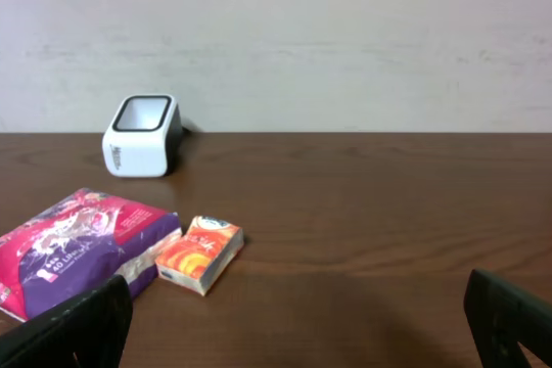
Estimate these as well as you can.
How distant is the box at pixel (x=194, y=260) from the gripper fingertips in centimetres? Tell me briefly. 21.9 centimetres from the fingertips.
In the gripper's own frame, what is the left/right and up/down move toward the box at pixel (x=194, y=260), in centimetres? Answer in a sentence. The gripper should go 8.8 centimetres to the left and 11.3 centimetres down.
